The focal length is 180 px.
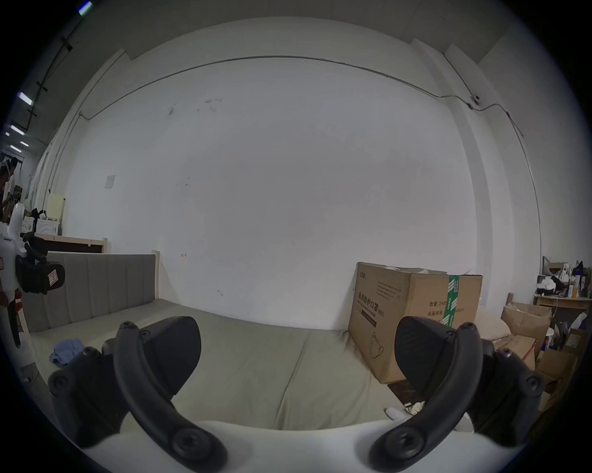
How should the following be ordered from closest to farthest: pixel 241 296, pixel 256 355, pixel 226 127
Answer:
pixel 256 355, pixel 241 296, pixel 226 127

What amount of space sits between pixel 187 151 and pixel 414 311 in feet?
6.035

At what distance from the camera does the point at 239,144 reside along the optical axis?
3.941ft

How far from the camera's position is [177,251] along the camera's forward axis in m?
1.135

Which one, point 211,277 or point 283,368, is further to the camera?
point 211,277

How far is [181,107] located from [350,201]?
1.942 m

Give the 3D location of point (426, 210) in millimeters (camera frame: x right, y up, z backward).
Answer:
(1061, 217, -1158)

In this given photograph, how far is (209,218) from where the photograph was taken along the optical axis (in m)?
1.156

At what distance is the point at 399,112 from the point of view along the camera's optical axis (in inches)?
48.03

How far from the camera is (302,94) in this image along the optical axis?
1.239 m

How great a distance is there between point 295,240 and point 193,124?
142.4 centimetres

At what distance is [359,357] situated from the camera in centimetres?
73.5

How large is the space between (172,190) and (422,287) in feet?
5.644

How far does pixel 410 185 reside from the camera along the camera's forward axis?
1174mm

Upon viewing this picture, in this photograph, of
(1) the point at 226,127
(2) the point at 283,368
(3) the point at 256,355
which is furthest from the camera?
(1) the point at 226,127

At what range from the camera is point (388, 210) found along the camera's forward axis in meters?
1.163

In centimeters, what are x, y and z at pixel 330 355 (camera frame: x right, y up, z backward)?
(17.7, -61.2, -76.0)

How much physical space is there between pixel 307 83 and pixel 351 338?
2.151 metres

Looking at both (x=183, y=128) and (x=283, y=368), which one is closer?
(x=283, y=368)

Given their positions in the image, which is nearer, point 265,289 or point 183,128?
point 265,289

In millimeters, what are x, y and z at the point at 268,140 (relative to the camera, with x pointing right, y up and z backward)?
(-212, 735, -1203)

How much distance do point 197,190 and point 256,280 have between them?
80.8cm

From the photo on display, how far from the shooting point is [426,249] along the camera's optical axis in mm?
1137
